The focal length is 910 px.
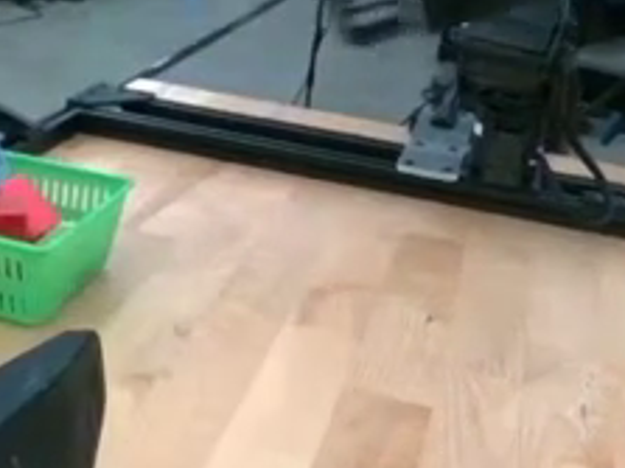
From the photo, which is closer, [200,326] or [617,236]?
[200,326]

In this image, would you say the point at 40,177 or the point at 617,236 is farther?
the point at 617,236

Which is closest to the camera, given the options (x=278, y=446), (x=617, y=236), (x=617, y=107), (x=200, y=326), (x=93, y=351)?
(x=93, y=351)

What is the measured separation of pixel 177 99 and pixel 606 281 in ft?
1.39

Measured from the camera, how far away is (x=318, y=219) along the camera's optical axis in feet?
2.19

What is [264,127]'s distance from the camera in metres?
0.80

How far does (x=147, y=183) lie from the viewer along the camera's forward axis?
2.271 ft

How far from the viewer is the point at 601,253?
2.186 feet

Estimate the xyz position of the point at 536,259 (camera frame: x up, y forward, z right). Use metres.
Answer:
(-0.017, 0.645, 0.159)

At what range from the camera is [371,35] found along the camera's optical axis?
41.8cm

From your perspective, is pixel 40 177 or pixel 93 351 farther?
pixel 40 177

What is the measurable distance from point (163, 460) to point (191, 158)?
0.38 meters

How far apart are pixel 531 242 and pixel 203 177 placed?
256 mm

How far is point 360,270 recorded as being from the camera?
0.60m

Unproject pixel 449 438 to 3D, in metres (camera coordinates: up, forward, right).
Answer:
(-0.100, 0.450, 0.068)

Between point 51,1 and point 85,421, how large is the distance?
4.91 metres

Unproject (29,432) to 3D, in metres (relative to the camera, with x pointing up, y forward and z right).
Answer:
(-0.019, 0.086, -0.026)

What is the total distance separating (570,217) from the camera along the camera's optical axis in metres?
0.70

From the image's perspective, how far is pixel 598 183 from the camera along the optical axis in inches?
28.44

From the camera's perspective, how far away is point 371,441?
442mm

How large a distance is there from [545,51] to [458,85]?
0.09 meters

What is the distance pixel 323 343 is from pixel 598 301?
0.653ft

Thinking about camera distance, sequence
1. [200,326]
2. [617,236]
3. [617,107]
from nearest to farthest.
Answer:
[200,326] → [617,236] → [617,107]
